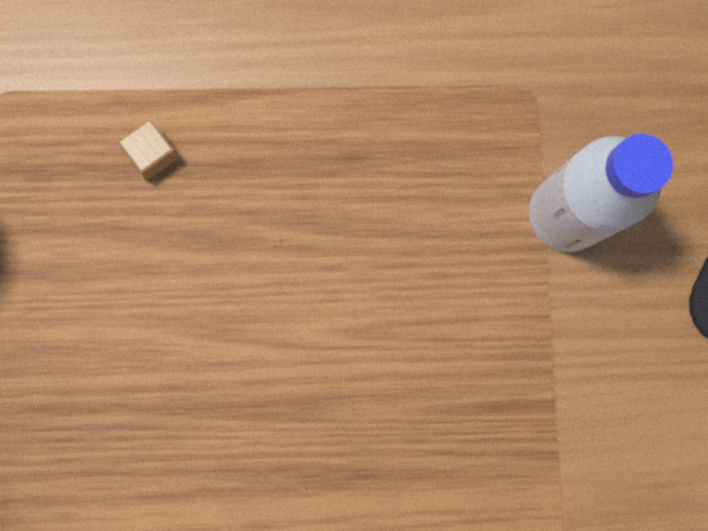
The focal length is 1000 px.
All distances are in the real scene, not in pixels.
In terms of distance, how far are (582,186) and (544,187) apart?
7.0cm

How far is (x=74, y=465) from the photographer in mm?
588

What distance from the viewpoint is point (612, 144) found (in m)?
0.519

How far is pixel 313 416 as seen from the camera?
601 mm

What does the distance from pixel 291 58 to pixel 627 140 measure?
9.13 inches

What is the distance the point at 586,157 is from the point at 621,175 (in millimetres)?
38

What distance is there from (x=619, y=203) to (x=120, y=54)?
319mm

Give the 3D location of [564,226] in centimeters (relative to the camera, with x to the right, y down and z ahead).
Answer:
(12.0, -2.2, 57.2)

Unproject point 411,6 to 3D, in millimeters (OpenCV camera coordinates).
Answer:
(37, -166, 641)

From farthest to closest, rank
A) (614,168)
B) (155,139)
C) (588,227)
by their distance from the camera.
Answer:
(155,139)
(588,227)
(614,168)

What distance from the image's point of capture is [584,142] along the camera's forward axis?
63.6 cm

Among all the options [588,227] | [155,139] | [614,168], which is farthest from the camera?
[155,139]

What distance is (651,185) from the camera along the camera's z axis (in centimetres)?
49.3

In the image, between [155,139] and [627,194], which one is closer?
[627,194]

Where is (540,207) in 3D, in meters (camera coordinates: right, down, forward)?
(0.111, -0.035, 0.598)

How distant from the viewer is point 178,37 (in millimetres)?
628

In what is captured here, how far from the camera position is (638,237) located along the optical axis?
24.83 inches

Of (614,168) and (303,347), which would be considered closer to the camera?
(614,168)

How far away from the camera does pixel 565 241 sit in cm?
59.5

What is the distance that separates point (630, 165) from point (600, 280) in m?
0.146

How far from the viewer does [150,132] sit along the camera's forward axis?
59.3cm

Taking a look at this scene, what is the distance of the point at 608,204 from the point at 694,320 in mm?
146

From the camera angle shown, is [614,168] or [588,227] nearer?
[614,168]
